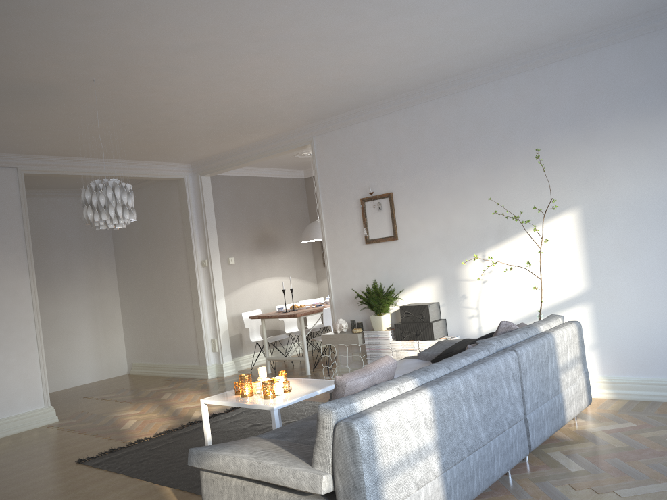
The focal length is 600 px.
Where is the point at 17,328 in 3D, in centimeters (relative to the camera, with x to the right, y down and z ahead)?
(-319, 80, 606)

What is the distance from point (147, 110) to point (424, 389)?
3658mm

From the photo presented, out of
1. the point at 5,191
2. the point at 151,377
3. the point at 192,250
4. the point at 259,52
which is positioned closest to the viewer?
the point at 259,52

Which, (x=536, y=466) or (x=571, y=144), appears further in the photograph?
(x=571, y=144)

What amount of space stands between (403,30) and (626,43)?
68.7 inches

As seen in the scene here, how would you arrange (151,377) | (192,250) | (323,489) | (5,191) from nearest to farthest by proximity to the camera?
(323,489)
(5,191)
(192,250)
(151,377)

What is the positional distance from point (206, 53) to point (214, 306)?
14.3ft

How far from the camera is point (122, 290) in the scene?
8.98m

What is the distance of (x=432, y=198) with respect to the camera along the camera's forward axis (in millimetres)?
5564

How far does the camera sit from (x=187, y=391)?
7012 millimetres

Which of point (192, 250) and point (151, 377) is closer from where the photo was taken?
point (192, 250)

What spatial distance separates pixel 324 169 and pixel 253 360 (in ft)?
10.5

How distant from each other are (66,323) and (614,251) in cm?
711

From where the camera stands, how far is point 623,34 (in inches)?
173

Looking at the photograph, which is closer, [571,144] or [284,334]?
[571,144]

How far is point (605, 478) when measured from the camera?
314 centimetres

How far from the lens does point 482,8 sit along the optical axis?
150 inches

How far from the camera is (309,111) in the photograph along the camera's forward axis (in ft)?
19.1

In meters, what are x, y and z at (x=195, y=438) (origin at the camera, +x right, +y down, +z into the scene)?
(-1.13, 1.55, 4.91)

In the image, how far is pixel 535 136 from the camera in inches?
193

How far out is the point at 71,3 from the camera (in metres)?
3.09

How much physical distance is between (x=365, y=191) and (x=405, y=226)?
1.94 ft

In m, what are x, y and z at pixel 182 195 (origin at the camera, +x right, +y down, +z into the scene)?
(-1.97, -0.71, 7.83)
